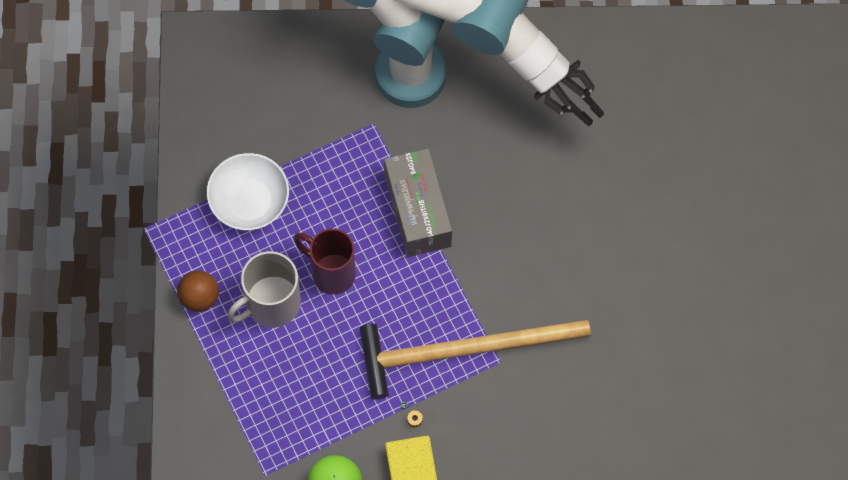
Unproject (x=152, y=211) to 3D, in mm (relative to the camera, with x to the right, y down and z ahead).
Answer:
(-522, -55, 4452)

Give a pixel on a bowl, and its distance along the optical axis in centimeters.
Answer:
(247, 191), 353.3 centimeters

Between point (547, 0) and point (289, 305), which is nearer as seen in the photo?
point (289, 305)

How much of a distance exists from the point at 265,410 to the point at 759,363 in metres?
0.739

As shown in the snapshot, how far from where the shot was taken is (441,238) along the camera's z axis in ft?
11.357

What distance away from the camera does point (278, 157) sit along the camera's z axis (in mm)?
3557

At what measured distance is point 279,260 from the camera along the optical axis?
341.0cm

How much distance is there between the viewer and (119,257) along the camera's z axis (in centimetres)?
441.9

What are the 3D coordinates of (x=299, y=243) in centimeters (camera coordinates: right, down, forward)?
(-18.6, 0.5, 345.4)

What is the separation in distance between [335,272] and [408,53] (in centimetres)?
34.0

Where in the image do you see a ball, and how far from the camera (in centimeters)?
(198, 291), 341.8 centimeters

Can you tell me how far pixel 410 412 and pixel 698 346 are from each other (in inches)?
17.48

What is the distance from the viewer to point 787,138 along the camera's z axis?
3.577 meters

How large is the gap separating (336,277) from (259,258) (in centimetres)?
11.7

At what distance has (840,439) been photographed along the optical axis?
134.51 inches

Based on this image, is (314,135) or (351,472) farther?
(314,135)

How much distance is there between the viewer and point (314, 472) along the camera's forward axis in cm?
332.7

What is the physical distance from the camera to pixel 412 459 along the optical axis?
3.363 metres
